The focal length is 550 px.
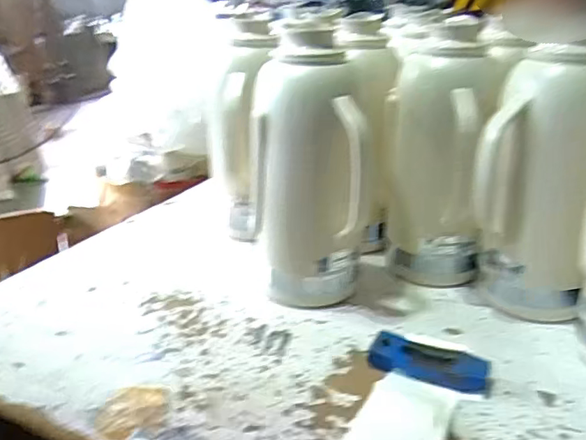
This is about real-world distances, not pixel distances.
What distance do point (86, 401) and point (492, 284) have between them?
54.7 centimetres

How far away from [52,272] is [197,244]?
9.82 inches

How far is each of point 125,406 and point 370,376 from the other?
278 millimetres

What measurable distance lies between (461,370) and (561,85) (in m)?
0.353

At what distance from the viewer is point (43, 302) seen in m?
0.797

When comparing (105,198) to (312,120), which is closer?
(312,120)

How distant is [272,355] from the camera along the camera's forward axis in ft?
2.237

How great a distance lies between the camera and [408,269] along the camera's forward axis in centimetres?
85.7

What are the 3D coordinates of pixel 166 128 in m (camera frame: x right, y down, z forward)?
(-0.389, -0.282, 1.674)

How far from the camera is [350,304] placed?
0.789m

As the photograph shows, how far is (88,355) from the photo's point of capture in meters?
0.670

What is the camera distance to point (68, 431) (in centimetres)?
56.0

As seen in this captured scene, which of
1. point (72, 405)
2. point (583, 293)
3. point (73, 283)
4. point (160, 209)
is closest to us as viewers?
point (72, 405)

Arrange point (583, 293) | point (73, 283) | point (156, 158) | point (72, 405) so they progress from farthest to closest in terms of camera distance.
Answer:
point (156, 158) > point (73, 283) > point (583, 293) > point (72, 405)

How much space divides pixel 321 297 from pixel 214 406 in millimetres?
252

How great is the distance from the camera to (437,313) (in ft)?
2.473

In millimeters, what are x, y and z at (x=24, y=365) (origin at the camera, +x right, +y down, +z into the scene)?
(-323, 174, 654)

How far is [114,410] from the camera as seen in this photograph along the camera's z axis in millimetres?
590

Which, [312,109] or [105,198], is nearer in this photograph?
[312,109]

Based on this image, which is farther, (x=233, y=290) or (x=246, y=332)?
(x=233, y=290)

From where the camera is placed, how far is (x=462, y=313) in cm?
76.0

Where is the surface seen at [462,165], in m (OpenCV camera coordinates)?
(0.219, -0.071, 0.706)

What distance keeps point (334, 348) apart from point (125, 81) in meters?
1.342
